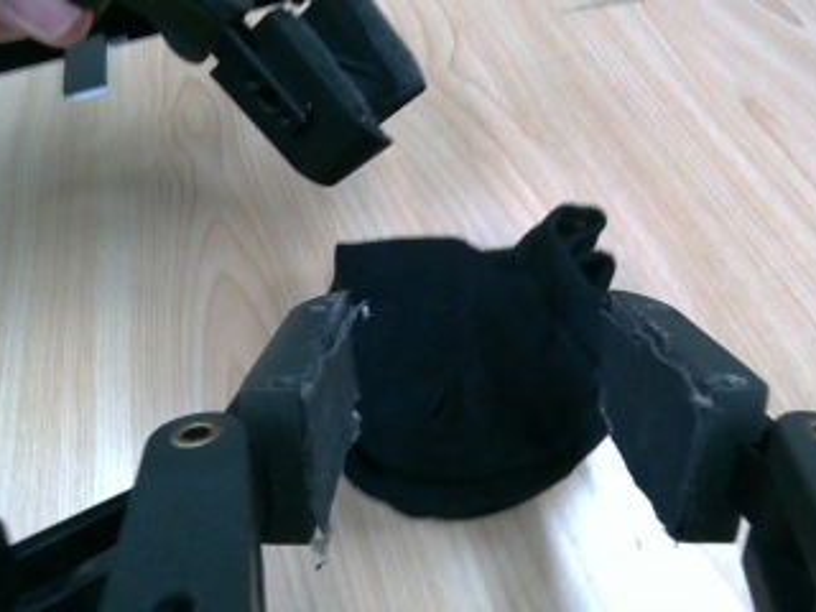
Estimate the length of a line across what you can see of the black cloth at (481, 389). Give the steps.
Physical size ≈ 8.0 cm
Opposite edges: (472, 249), (490, 511)
Apparent size = √((490 - 472)² + (511 - 249)²) = 263 px
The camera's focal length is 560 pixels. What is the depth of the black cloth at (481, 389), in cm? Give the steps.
Depth = focal length × physical size / apparent size = 560 × 8.0 / 263 = 17.0 cm
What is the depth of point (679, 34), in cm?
25.6
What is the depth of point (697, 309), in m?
0.179
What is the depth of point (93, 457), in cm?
16.8
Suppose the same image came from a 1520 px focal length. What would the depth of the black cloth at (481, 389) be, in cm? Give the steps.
Depth = focal length × physical size / apparent size = 1520 × 8.0 / 263 = 46.2 cm
